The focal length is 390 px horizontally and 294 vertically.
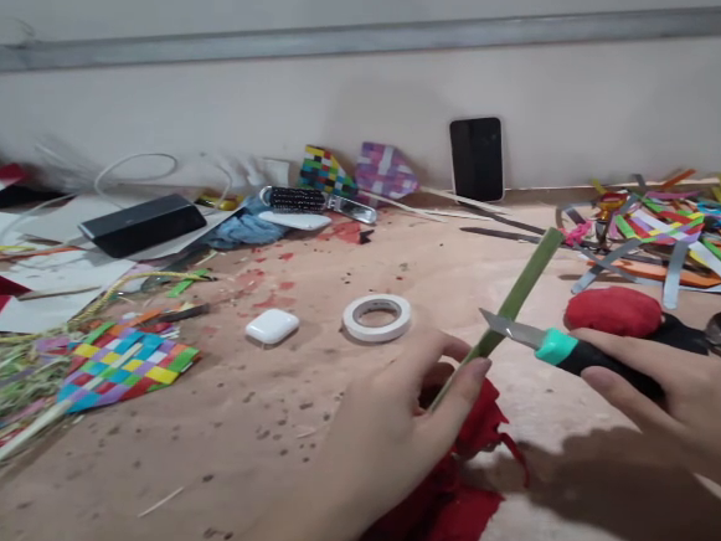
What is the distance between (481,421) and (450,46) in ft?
1.761

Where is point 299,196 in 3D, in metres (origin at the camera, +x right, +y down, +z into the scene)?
(-0.082, -0.142, 0.593)

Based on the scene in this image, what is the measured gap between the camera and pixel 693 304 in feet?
1.140

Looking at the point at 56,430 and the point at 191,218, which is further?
the point at 191,218

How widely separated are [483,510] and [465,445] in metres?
0.050

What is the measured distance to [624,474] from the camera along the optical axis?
0.239 meters

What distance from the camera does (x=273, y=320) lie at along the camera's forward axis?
0.422 meters

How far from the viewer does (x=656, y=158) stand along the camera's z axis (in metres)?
0.524

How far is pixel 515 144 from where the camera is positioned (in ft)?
1.795

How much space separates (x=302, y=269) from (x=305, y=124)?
298 mm

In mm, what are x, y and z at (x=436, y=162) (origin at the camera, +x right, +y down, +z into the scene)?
(119, -220, 587)

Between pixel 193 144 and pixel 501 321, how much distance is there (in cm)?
64.2

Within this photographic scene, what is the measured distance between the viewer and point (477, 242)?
1.654 ft

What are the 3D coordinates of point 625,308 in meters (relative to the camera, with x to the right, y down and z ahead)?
(0.248, 0.047, 0.324)

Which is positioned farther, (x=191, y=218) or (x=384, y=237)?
(x=191, y=218)

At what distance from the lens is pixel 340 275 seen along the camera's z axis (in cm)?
49.5

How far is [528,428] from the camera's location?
0.923ft

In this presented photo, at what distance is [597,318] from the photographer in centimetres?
32.4

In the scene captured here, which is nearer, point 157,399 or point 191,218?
point 157,399

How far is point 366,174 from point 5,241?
0.516 meters

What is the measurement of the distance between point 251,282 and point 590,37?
1.833 ft
